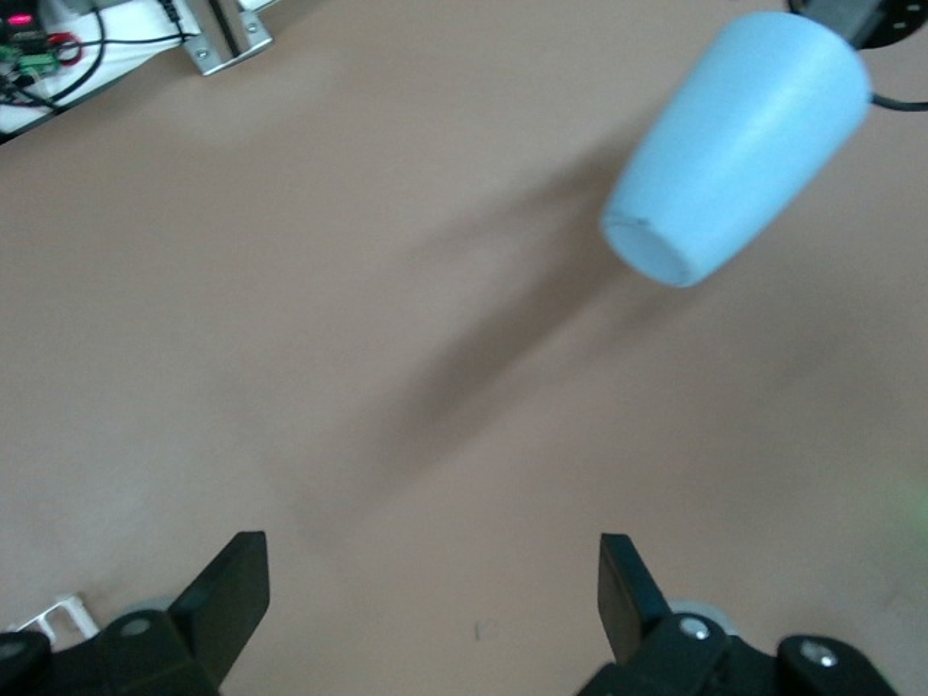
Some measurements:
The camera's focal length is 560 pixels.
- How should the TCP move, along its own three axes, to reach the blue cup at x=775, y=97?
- Right by 5.1 inches, up by 6.2 inches, forward by 2.6 inches
